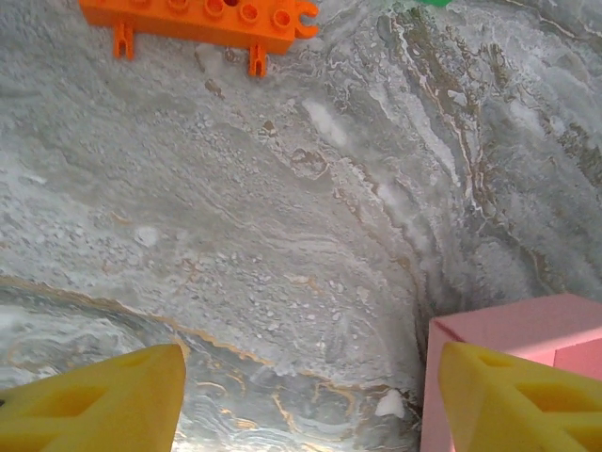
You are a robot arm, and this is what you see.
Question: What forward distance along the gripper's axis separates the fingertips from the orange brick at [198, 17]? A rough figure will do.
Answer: About 125 mm.

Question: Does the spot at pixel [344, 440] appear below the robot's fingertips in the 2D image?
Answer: Yes.

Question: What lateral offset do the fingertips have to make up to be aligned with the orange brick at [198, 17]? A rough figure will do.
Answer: Left 53 mm.

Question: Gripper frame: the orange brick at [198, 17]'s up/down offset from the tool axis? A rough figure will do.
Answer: Up 86 mm.

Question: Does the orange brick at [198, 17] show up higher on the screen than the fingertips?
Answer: Yes.

